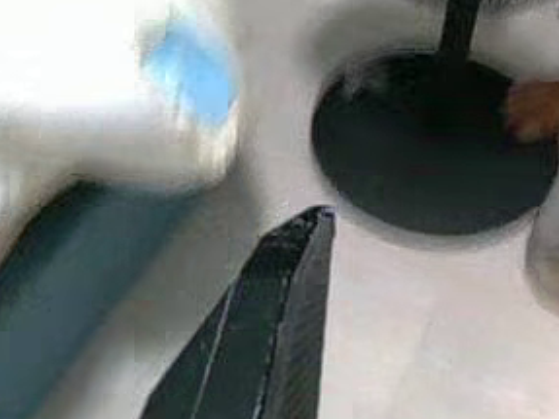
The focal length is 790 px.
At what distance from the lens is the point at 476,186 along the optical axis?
3.084ft

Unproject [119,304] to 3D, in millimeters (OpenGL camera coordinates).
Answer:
(-162, -97, -883)

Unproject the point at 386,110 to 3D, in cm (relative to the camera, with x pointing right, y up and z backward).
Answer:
(13.6, 12.7, -100.5)

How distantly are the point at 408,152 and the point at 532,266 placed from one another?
0.203 metres

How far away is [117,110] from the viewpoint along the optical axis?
47.5 cm

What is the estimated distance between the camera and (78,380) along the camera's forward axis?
84.4 cm

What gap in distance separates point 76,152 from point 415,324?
0.489 m

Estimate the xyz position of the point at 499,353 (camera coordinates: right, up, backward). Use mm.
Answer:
(236, -155, -846)

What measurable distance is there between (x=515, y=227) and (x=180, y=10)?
52.0 centimetres

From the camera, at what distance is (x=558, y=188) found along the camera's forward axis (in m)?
0.938

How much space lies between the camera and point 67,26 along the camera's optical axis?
45.8 cm

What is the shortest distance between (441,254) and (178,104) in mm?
490

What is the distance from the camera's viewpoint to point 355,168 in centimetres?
95.8

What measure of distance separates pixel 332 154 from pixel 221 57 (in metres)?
0.384

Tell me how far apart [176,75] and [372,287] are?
1.347 ft

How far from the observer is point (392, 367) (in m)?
0.842

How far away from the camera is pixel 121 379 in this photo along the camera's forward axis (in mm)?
843

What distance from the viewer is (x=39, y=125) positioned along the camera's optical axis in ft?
1.516
